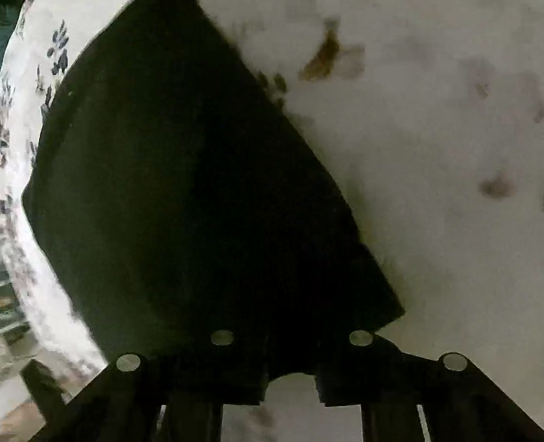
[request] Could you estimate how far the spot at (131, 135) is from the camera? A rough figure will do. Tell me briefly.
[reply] 16 cm or so.
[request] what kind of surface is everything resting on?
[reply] it looks like a pale, soft fabric surface with some darker blotches or a faded print.
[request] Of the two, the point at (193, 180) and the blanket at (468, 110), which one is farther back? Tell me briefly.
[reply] The point at (193, 180) is further.
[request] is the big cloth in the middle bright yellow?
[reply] no, it's black or very dark
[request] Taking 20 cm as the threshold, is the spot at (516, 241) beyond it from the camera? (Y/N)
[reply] N.
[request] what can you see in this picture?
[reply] a dark piece of cloth, a pale patterned fabric under it, and dark gripper fingers with light round tips at the bottom.
